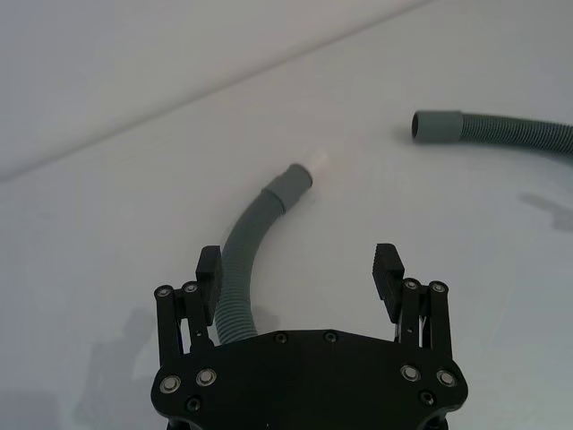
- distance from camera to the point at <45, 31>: 24.3 centimetres
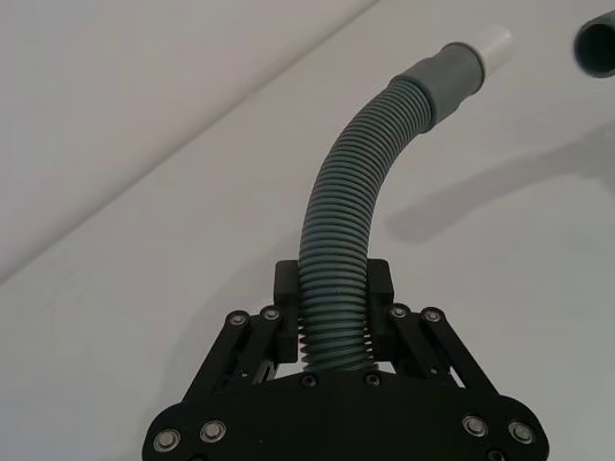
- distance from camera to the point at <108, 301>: 27.3 centimetres
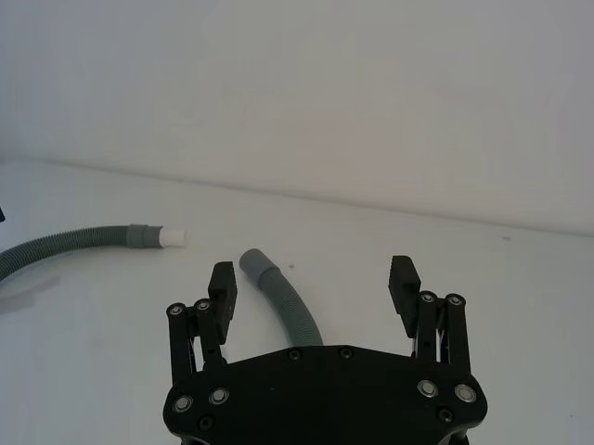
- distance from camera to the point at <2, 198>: 49.4 centimetres
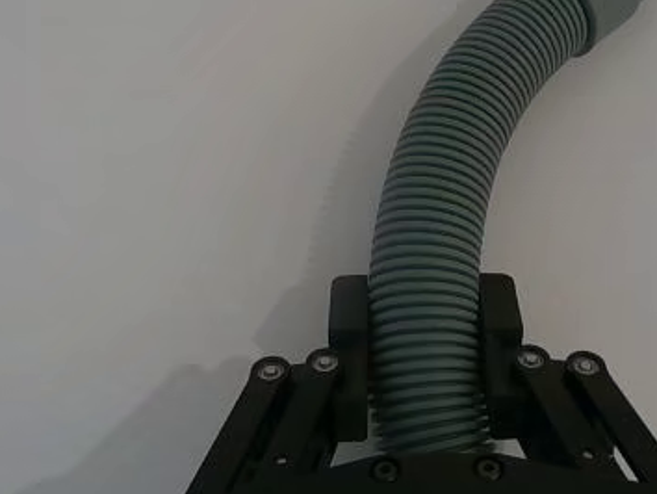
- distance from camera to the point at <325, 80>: 19.4 centimetres
